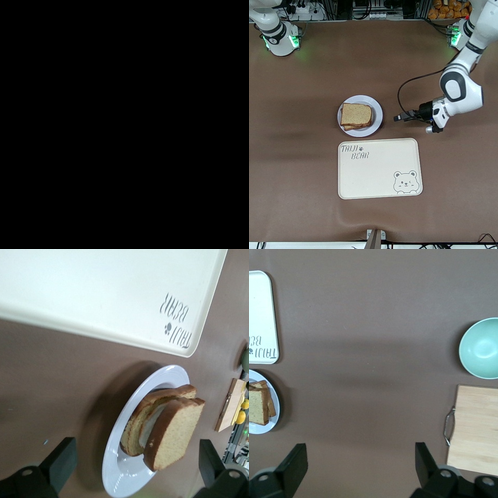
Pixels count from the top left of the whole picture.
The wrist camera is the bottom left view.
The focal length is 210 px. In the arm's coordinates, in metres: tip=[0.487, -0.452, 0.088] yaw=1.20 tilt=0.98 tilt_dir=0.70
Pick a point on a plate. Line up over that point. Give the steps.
Plate: at (119, 466)
Spot straight below the gripper: (65, 404)
Offset right in the image ≈ 0.043 m
Offset up in the image ≈ -0.129 m
Image right, in the arm's axes = (cos(yaw), sin(yaw)) = (cos(1.20), sin(1.20)) = (0.362, 0.932)
Image up, in the arm's axes = (-sin(yaw), cos(yaw)) = (-0.932, 0.362)
Move = offset right × image right + offset up × image up = 0.043 × (0.362, 0.932) + (-0.129) × (-0.932, 0.362) = (0.136, -0.007) m
Goal = tip + move = (0.487, -0.452) + (0.136, -0.007) = (0.623, -0.459) m
Distance to move = √(0.136² + (-0.007)²) = 0.136 m
Already lined up (within 0.02 m)? 0.136 ≥ 0.02, so no
